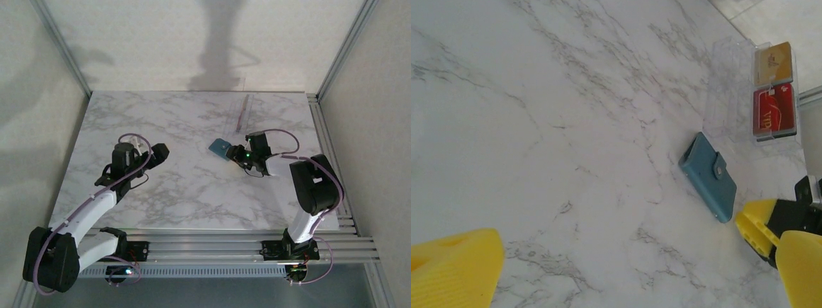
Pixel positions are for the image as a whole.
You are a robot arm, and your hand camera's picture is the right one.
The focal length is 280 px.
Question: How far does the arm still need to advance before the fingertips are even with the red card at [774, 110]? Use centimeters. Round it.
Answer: ~32cm.

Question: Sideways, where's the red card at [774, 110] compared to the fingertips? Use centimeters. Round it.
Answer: Right by 20cm.

